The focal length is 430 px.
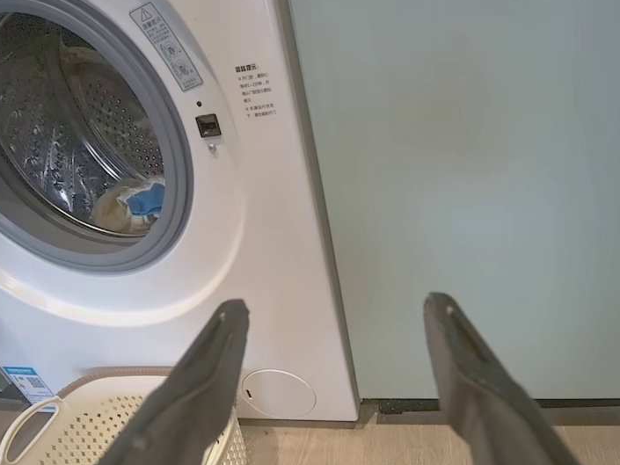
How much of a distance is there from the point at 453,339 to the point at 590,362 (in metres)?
0.528

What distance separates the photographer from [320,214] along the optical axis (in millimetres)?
463

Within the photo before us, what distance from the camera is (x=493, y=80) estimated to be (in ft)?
1.187

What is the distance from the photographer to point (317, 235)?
46.6 centimetres

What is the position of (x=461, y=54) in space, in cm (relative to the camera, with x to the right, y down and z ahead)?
(12.6, -14.8, 35.7)

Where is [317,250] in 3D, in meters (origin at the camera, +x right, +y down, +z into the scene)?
(0.007, 0.021, 0.477)

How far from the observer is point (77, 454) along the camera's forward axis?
63.2 centimetres

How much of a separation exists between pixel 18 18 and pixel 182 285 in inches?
14.89

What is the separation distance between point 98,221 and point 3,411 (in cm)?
47.7

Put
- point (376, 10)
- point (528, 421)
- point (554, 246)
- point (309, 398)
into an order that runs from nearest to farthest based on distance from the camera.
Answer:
point (528, 421)
point (376, 10)
point (554, 246)
point (309, 398)

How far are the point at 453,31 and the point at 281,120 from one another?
0.545 ft

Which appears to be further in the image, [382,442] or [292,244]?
[382,442]

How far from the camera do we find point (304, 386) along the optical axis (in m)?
0.597

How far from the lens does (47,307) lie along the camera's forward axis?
61.3 cm

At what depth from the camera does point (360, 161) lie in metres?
0.418

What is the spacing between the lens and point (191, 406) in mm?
75

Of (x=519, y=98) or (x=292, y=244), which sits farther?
(x=292, y=244)

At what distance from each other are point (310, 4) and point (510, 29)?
6.45 inches

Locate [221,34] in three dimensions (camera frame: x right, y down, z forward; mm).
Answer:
(-77, -171, 382)

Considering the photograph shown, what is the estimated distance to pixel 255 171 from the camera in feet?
1.447

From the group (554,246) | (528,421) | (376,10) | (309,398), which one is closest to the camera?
(528,421)

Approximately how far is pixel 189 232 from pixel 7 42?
36.7cm

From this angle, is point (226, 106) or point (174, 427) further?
point (226, 106)
